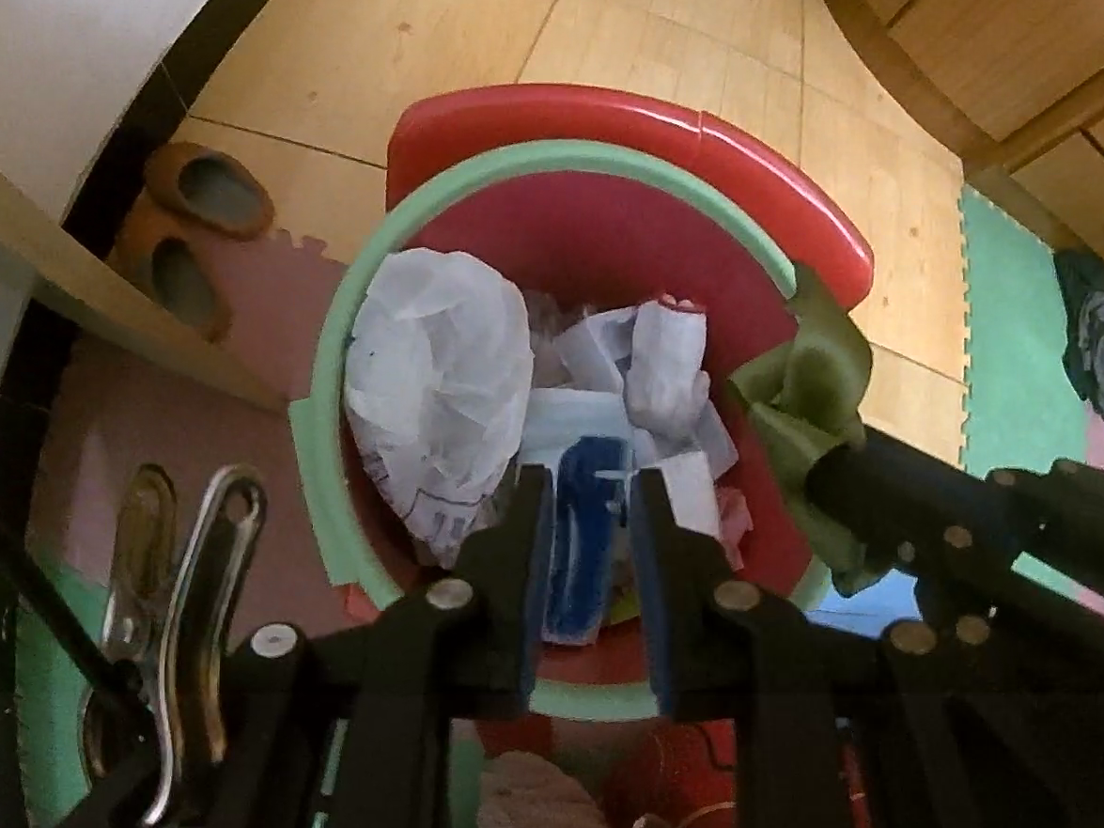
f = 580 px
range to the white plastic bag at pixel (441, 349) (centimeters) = 21.7
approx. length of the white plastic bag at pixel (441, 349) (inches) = 4.5
